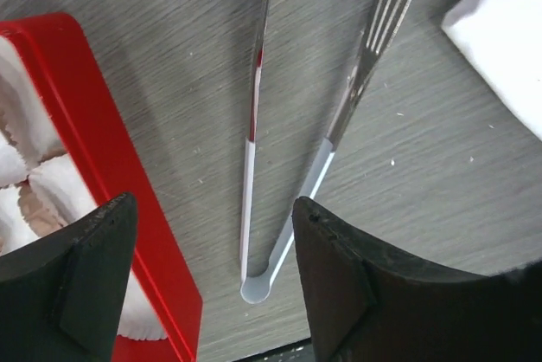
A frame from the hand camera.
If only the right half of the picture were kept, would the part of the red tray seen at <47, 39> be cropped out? yes
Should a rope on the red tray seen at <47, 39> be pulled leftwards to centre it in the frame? no
